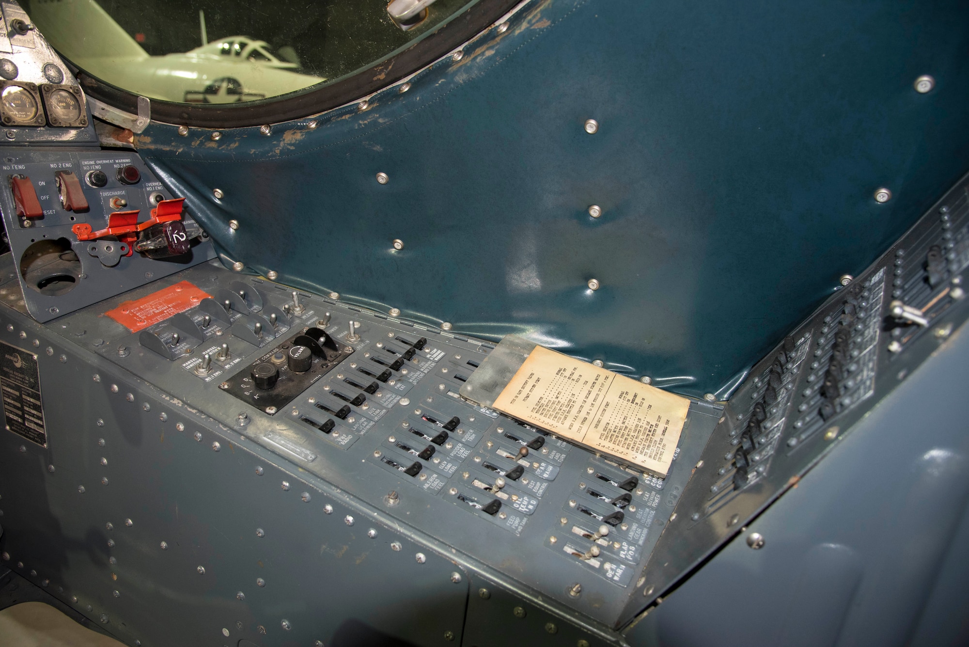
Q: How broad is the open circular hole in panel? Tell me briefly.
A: roughly 5.9 centimetres
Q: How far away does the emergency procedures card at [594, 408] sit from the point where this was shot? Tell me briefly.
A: The emergency procedures card at [594, 408] sits about 50.6 centimetres away.
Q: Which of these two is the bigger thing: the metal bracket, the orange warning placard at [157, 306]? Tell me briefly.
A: Larger one: the orange warning placard.
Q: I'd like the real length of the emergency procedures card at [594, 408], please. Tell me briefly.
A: It's 17.5 centimetres long.
